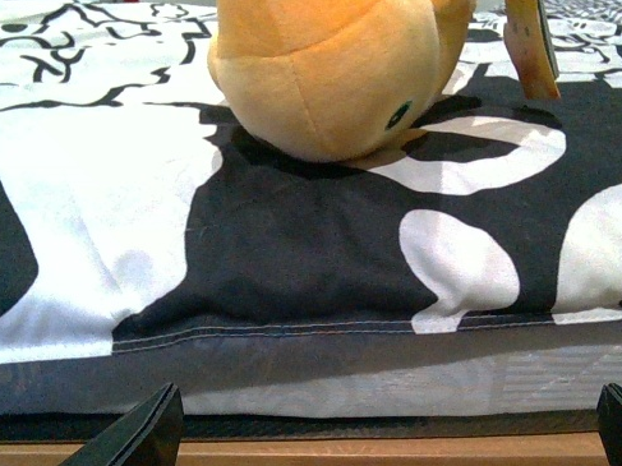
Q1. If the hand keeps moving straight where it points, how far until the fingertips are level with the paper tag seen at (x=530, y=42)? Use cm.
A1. Looks like 23.9 cm.

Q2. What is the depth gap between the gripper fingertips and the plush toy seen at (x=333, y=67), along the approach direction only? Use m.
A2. Looks like 0.123 m.

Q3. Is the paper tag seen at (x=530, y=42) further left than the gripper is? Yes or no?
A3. No.

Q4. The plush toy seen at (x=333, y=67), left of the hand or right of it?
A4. Left, that's it.

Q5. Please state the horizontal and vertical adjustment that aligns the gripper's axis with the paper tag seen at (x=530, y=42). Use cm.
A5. You'd move 9.5 cm to the right and 4.8 cm up.

